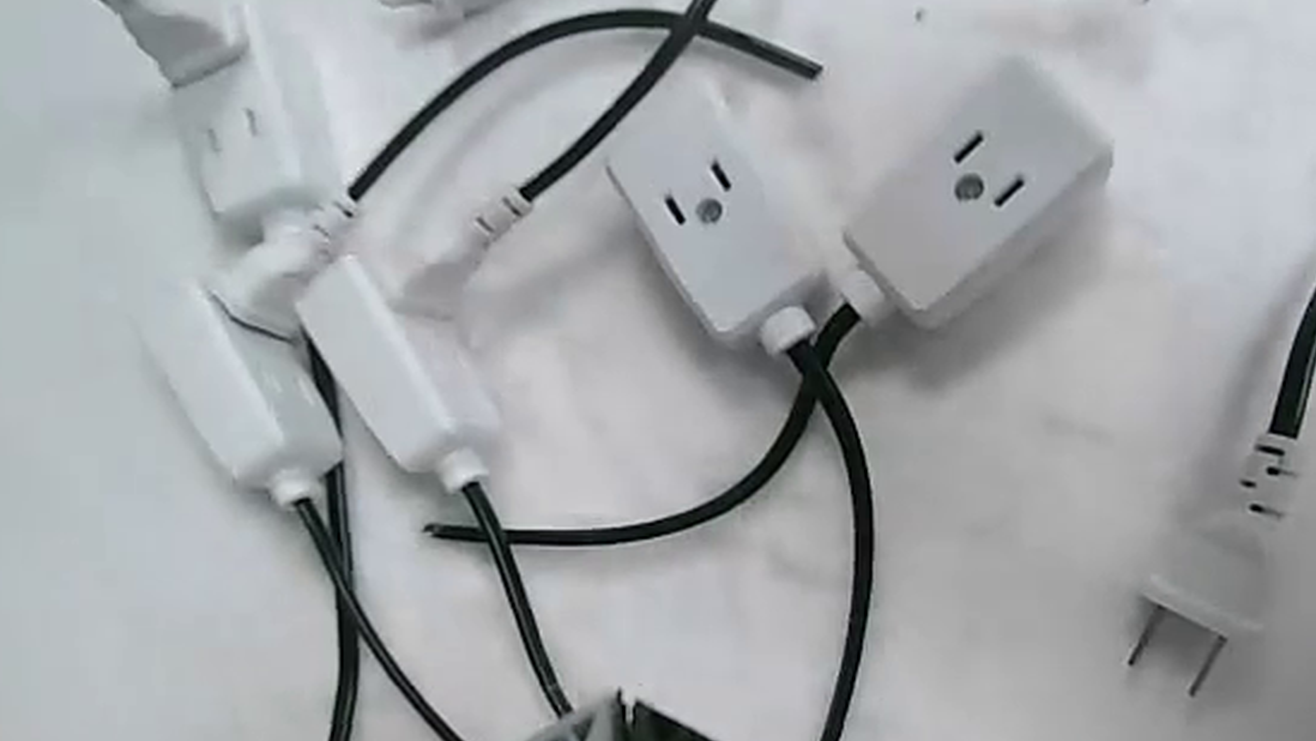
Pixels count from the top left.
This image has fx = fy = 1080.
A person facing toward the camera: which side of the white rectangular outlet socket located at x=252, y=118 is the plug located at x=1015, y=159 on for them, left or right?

left

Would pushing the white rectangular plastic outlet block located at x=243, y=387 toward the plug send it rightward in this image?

yes

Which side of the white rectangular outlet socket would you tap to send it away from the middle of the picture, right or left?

right

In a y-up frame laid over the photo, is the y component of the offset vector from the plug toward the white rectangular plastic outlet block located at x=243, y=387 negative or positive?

negative

